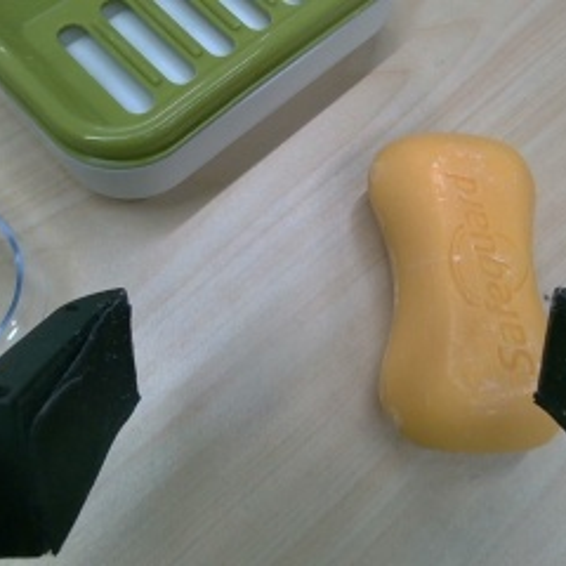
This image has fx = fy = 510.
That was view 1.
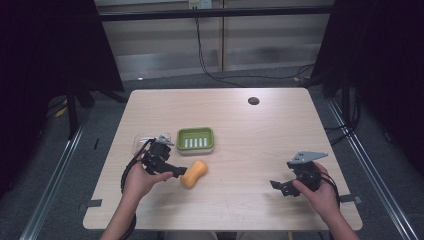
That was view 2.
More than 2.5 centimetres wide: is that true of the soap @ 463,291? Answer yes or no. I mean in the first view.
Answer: Yes.
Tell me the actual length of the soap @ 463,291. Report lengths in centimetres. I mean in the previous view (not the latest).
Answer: It's about 8.8 centimetres long.
